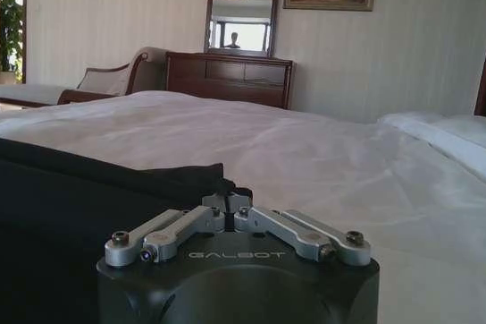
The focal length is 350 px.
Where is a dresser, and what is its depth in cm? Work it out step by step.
Location: (230, 78)
Endpoints: (166, 68), (289, 85)
Size in pixels = √((289 − 166)² + (85 − 68)²) = 124 px
Real size ≈ 114.1 cm
Depth = focal length × real size / size in pixels = 350 × 114.1 / 124 = 322.1 cm
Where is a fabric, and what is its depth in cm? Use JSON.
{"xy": [375, 181], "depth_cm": 53.9}
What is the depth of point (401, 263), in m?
0.300
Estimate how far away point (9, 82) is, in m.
5.110
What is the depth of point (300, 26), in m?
3.349
